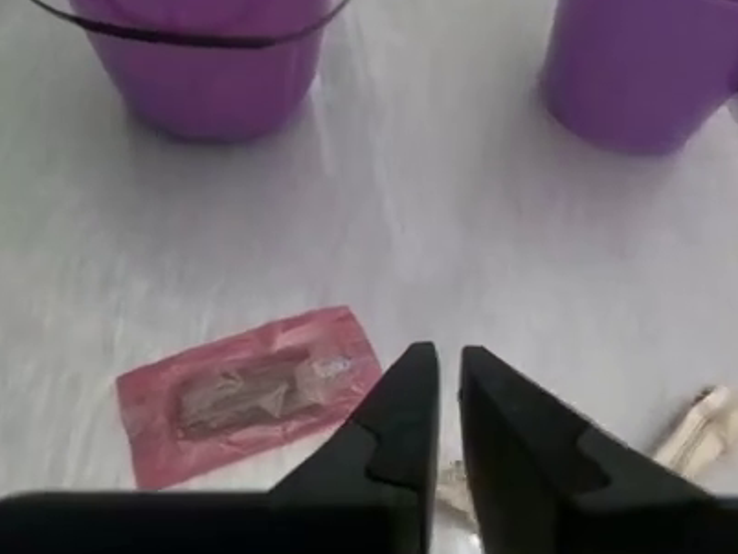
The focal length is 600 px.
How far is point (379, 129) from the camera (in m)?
0.369
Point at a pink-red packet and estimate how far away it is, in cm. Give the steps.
Pixel: (256, 389)
Endpoints: (129, 435), (369, 348)
Span in pixels = √((369 - 129)² + (435 - 348)²) = 255 px
Actual span ≈ 10.9 cm
Depth = focal length × actual span / span in pixels = 600 × 10.9 / 255 = 25.6 cm
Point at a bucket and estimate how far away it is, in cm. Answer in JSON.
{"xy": [683, 2], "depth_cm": 28.4}
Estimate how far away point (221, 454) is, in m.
0.247
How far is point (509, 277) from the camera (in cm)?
31.8
